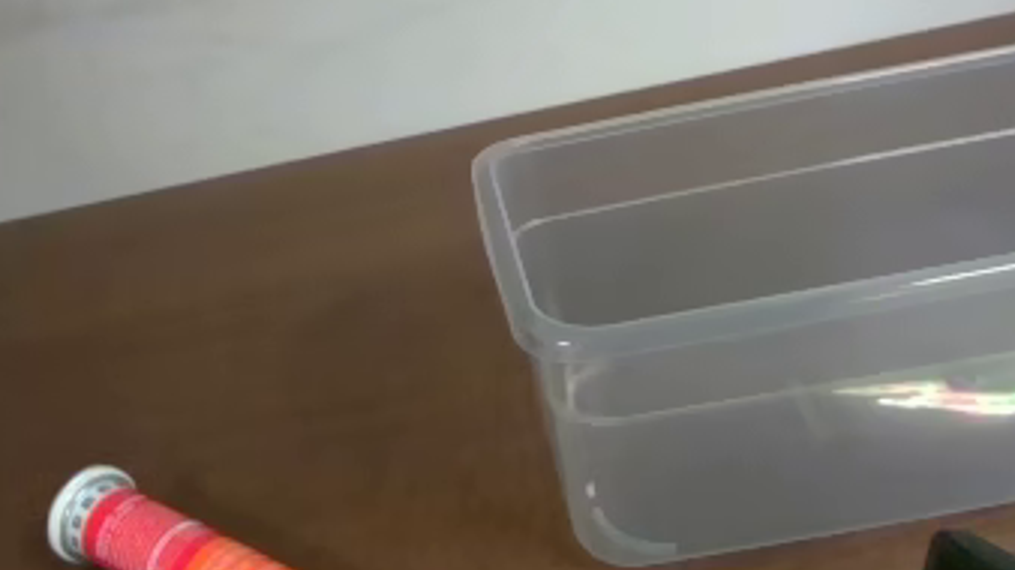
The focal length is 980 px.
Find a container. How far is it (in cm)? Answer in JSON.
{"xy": [929, 322], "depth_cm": 25.6}
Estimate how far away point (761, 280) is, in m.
0.366
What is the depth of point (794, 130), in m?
0.339
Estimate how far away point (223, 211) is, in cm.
57.7
